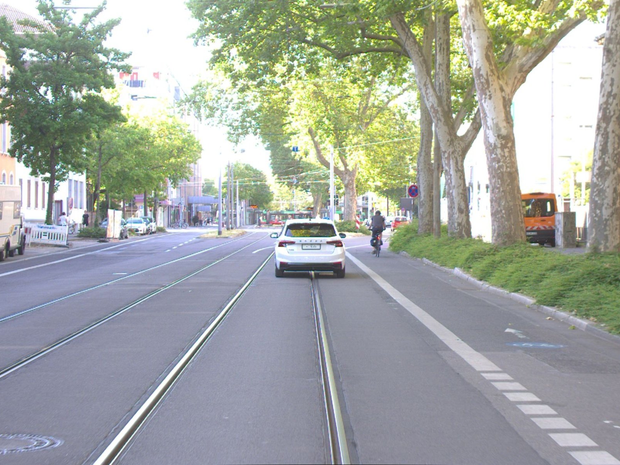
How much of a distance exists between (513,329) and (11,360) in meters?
7.57

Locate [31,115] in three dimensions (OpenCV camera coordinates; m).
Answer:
(-14.19, -5.91, 67.76)

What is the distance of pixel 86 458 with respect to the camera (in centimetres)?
836

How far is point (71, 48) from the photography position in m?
67.5

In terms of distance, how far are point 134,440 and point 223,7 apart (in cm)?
4894

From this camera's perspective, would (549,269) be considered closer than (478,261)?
Yes

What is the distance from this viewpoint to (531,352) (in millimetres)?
15449

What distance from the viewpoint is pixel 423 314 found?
20.7 m

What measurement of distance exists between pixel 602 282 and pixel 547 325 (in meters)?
1.87

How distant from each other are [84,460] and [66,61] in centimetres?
6381

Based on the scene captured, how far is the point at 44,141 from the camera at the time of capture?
70204 millimetres

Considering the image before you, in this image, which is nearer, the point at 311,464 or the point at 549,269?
the point at 311,464

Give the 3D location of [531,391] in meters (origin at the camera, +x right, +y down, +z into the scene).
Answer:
(1.95, 1.39, 11.63)

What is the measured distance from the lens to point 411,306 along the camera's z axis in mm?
22429

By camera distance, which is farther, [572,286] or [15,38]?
[15,38]

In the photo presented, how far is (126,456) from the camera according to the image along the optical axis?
8571 millimetres

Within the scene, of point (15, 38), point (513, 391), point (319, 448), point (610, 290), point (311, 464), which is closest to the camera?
point (311, 464)

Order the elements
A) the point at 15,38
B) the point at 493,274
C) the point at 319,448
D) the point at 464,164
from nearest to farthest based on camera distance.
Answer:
the point at 319,448, the point at 493,274, the point at 464,164, the point at 15,38

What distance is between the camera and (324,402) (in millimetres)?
10916

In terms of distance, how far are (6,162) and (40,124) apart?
413 inches

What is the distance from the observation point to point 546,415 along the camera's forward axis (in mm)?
10298

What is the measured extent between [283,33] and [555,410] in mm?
51340

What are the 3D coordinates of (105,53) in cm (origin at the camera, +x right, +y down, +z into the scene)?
(-1049, -911, 6822)
